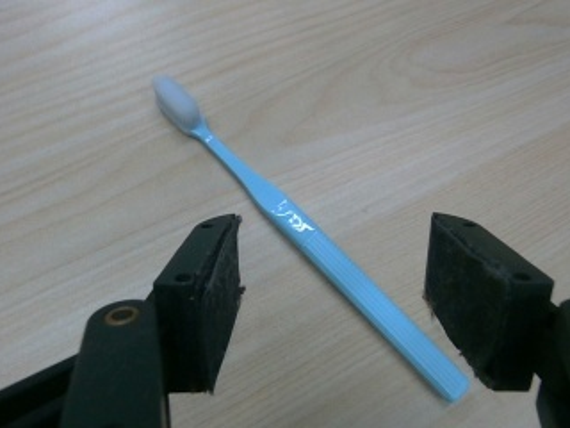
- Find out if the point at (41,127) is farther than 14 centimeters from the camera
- yes
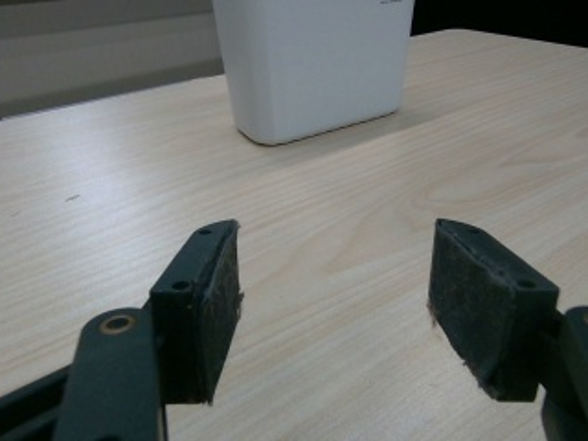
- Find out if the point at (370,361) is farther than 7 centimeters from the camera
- yes
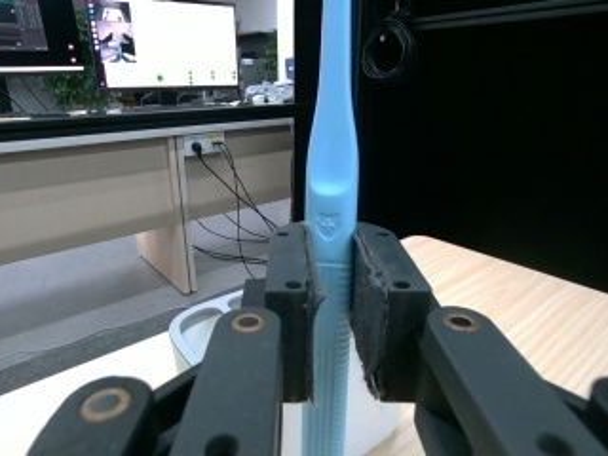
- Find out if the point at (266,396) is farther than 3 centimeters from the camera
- yes
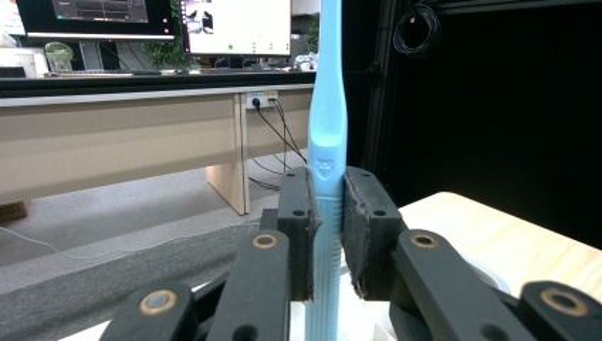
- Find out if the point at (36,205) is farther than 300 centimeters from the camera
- no
